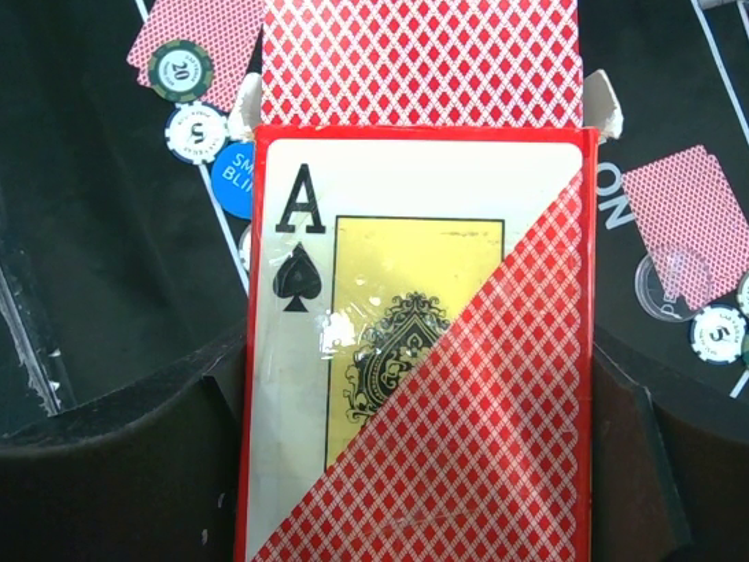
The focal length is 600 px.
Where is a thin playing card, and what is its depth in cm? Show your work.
Location: (209, 3)
Endpoints: (153, 7), (252, 53)
Apparent size = sqrt((252 - 153)**2 + (53 - 7)**2) = 109 px
True size ~ 6.9 cm
Distance = focal length * true size / apparent size = 600 * 6.9 / 109 = 38.0 cm
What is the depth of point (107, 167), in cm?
36.9
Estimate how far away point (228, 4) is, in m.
0.38
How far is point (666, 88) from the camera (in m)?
0.40
